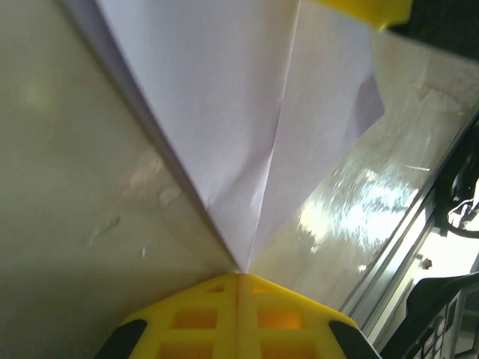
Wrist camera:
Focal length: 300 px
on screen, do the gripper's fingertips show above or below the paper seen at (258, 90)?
below
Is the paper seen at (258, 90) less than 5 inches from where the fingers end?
yes
